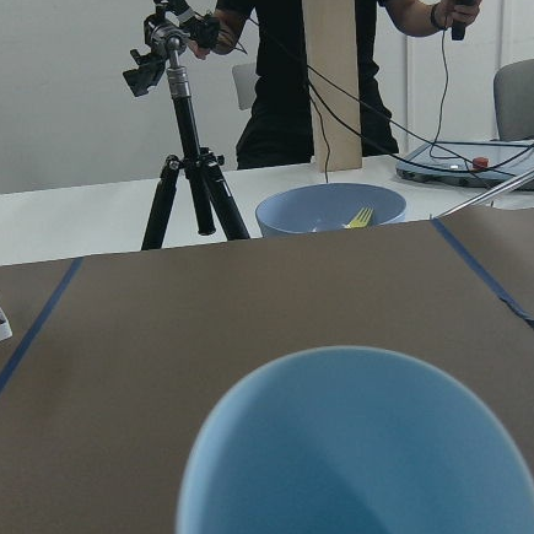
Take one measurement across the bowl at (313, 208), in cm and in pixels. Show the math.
Real size ~ 19.5 cm
Opposite edges: (255, 214), (404, 199)
Size in the image = sqrt((404 - 255)**2 + (214 - 199)**2) = 150 px
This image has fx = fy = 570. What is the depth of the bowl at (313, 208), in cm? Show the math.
Distance from the camera = focal length * real size / size in the image = 570 * 19.5 / 150 = 74.1 cm
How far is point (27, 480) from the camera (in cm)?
32.7
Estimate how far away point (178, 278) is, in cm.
55.8
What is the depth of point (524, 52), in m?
2.491
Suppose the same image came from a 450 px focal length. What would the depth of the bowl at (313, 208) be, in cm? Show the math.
Distance from the camera = focal length * real size / size in the image = 450 * 19.5 / 150 = 58.5 cm
